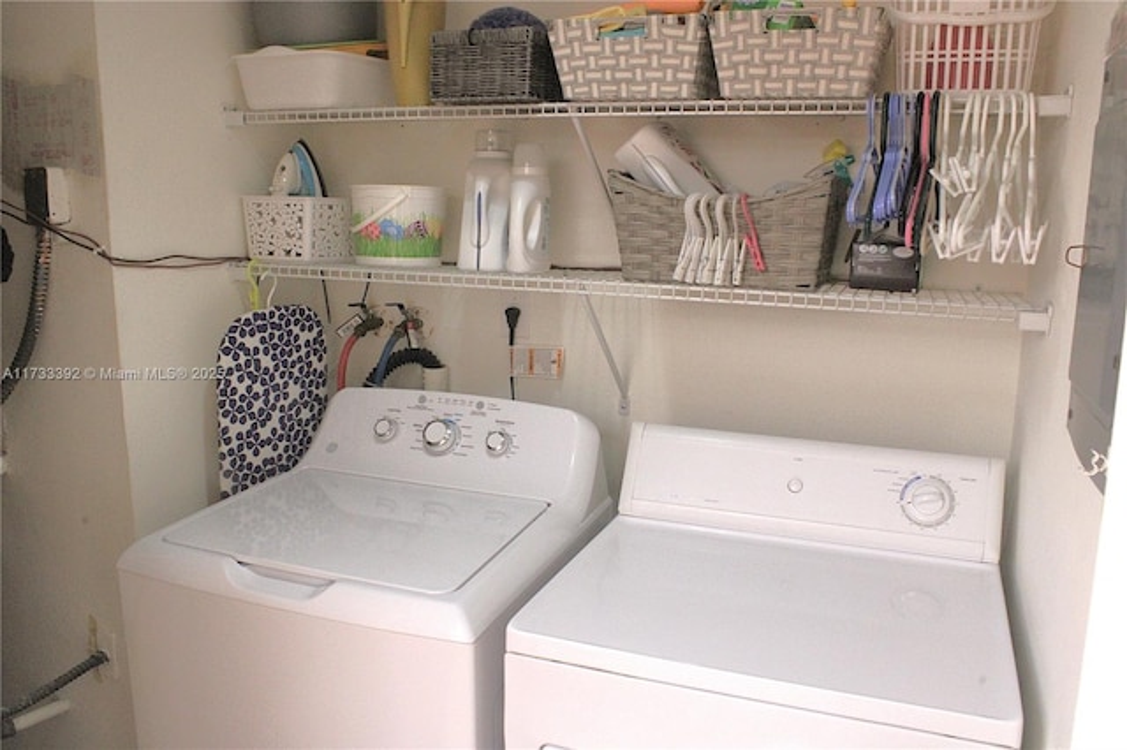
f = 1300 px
### I want to know how far the washer lid seen at <361, 529> is from the camera. I need it in m. Use a full sentence.
The depth of the washer lid seen at <361, 529> is 2.20 meters.

### Let me know the depth of the woven storage basket seen at <775, 227>. I need it in m. Use a full sentence.
The photo places the woven storage basket seen at <775, 227> at a depth of 2.14 meters.

### depth of the blue patterned ironing board cover
I need it in m. Use a full sentence.
The depth at the blue patterned ironing board cover is 2.51 meters.

### From the camera, how far is the white detergent bottle seen at <486, 205>? I need it in m. Use a full sentence.
The range from the camera to the white detergent bottle seen at <486, 205> is 2.41 meters.

